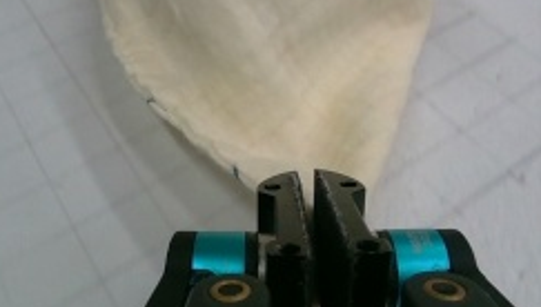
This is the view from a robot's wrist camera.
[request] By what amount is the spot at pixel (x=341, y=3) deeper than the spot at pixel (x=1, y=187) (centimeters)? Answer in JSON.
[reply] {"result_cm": 3.3}
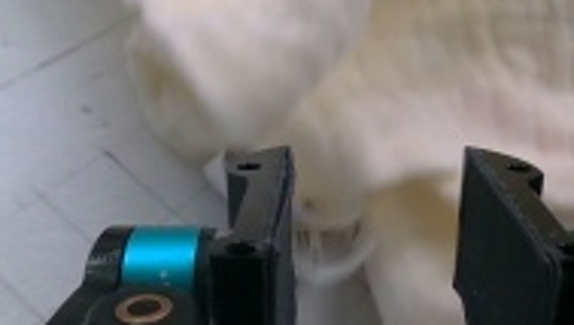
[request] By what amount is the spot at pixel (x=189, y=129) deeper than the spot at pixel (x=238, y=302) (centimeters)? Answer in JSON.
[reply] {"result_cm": 9.3}
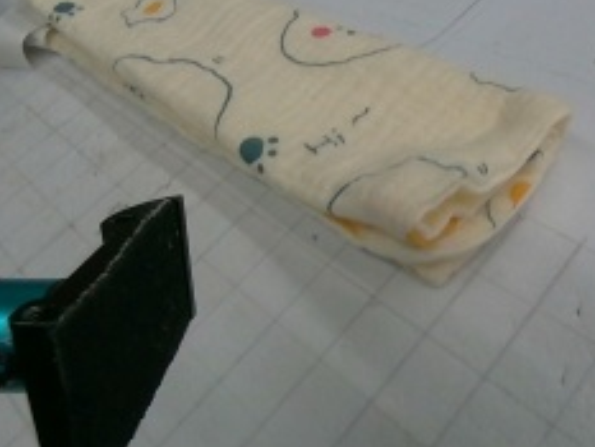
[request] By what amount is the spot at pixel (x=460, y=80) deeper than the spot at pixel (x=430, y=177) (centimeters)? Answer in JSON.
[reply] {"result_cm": 3.8}
